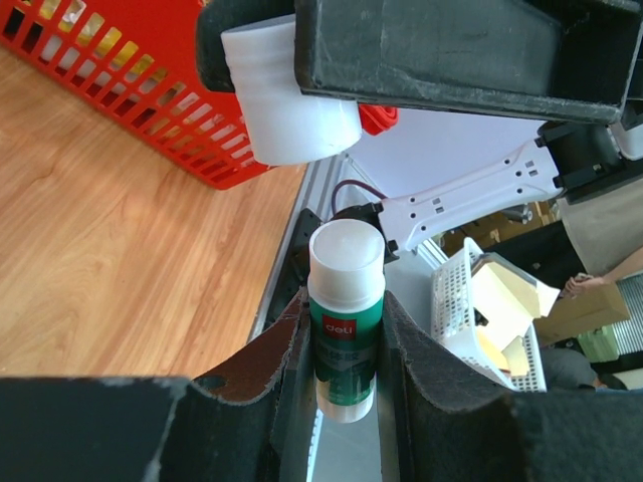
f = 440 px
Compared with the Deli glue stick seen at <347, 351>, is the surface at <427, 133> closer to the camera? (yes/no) no
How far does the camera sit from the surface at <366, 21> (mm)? approximately 61 mm
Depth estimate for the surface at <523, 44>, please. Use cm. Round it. approximately 9 cm
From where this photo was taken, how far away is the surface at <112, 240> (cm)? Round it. approximately 42 cm
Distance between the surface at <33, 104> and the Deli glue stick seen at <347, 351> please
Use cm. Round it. approximately 43 cm
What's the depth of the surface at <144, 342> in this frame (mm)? approximately 402 mm
